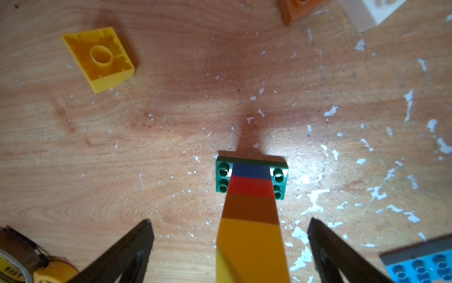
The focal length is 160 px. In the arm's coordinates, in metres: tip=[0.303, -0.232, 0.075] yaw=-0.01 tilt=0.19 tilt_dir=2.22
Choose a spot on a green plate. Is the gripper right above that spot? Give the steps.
Green plate: at (222, 175)
Going straight down, the gripper lands at: (228, 226)
Error right in the picture ≈ -0.011 m
Error up in the picture ≈ 0.002 m
Picture right, in the arm's axes = (cos(yaw), sin(yaw)) = (cos(-0.01), sin(-0.01)) = (1.000, -0.010)
Picture up, in the arm's axes = (-sin(yaw), cos(yaw)) = (0.010, 1.000)
Move = error right × picture right + error up × picture up = -0.011 × (1.000, -0.010) + 0.002 × (0.010, 1.000) = (-0.011, 0.002) m
Goal = tip + move = (0.303, -0.232) + (-0.011, 0.002) = (0.292, -0.230) m
Distance to move = √((-0.011)² + 0.002²) = 0.011 m
Lined up (within 0.02 m)? 0.011 < 0.02, so yes
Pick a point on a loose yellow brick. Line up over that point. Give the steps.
Loose yellow brick: at (99, 59)
Going straight down, the gripper lands at: (228, 226)
Error right in the picture ≈ -0.103 m
Error up in the picture ≈ 0.094 m
Picture right, in the arm's axes = (cos(yaw), sin(yaw)) = (cos(-0.01), sin(-0.01)) = (1.000, -0.010)
Picture up, in the arm's axes = (-sin(yaw), cos(yaw)) = (0.010, 1.000)
Move = error right × picture right + error up × picture up = -0.103 × (1.000, -0.010) + 0.094 × (0.010, 1.000) = (-0.102, 0.095) m
Goal = tip + move = (0.303, -0.232) + (-0.102, 0.095) = (0.201, -0.137) m
Distance to move = √((-0.102)² + 0.095²) = 0.139 m
Lined up before the move (within 0.02 m)? 0.139 ≥ 0.02, so no
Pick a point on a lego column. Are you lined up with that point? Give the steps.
Lego column: at (250, 208)
Going straight down, the gripper lands at: (228, 226)
Error right in the picture ≈ 0.013 m
Error up in the picture ≈ 0.010 m
Picture right, in the arm's axes = (cos(yaw), sin(yaw)) = (cos(-0.01), sin(-0.01)) = (1.000, -0.010)
Picture up, in the arm's axes = (-sin(yaw), cos(yaw)) = (0.010, 1.000)
Move = error right × picture right + error up × picture up = 0.013 × (1.000, -0.010) + 0.010 × (0.010, 1.000) = (0.013, 0.010) m
Goal = tip + move = (0.303, -0.232) + (0.013, 0.010) = (0.316, -0.222) m
Distance to move = √(0.013² + 0.010²) = 0.016 m
Lined up (within 0.02 m)? 0.016 < 0.02, so yes
